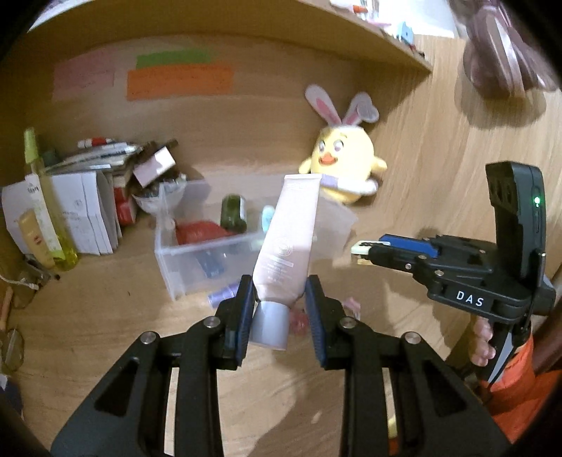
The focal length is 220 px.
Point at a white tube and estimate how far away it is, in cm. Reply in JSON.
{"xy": [281, 265], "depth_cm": 11.6}
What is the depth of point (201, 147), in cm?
39.7
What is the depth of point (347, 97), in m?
0.465
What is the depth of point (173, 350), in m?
0.064
